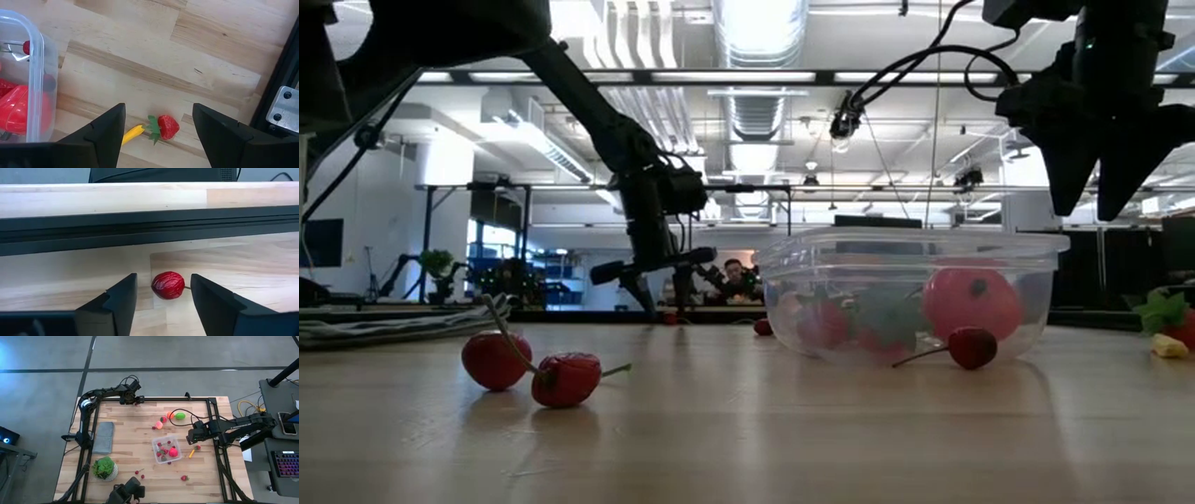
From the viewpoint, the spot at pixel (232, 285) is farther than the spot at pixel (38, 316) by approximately 0.096 m.
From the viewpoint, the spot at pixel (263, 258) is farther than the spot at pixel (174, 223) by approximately 0.037 m.
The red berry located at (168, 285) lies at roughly 0.105 m from the camera.
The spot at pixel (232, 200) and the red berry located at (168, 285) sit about 0.081 m from each other.
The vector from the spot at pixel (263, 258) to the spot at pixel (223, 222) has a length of 0.064 m.
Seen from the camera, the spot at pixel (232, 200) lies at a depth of 0.116 m.
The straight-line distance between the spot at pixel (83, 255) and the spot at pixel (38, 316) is 0.075 m.
